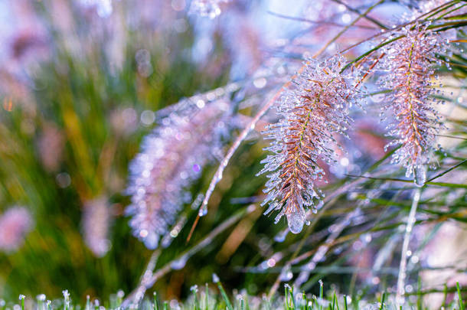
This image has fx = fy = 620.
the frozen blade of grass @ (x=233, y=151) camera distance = 0.29 m
